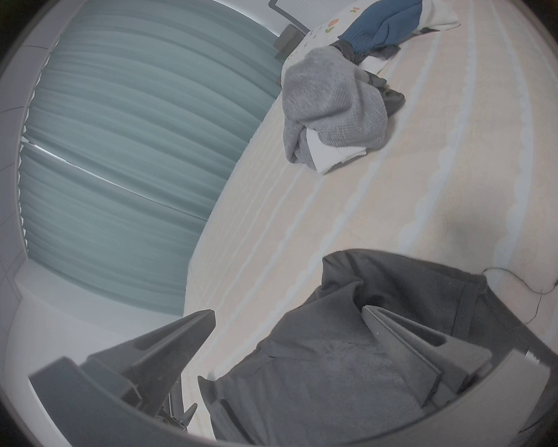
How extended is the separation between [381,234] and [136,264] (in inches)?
80.88

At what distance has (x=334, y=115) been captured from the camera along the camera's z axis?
170 millimetres

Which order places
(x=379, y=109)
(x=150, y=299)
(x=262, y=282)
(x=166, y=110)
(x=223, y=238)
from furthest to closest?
(x=150, y=299), (x=166, y=110), (x=223, y=238), (x=262, y=282), (x=379, y=109)

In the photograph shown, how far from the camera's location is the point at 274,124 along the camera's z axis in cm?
62.1

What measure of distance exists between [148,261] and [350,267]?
1.934 metres

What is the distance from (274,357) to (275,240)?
183 mm

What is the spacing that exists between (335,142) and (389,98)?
9.8 cm

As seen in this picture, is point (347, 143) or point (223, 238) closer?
point (347, 143)

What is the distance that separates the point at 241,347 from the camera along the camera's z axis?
24.8 centimetres

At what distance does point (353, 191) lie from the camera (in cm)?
18.5

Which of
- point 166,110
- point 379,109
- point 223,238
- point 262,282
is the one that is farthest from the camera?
point 166,110

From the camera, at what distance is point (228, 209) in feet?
2.223

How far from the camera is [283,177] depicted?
35.4 cm

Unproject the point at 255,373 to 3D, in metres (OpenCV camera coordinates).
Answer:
(-0.036, 0.213, 0.176)

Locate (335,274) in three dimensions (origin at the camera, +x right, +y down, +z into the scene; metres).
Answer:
(0.056, 0.050, 0.151)

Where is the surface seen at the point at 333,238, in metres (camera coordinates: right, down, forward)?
(0.065, 0.018, 0.186)

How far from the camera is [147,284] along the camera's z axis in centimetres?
149.4

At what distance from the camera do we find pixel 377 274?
4.78 inches

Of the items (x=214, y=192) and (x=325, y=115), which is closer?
(x=325, y=115)

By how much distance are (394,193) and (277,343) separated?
0.686 ft

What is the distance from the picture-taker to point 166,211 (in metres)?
1.256

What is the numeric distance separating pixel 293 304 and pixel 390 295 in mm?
125

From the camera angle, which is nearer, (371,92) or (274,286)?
(371,92)
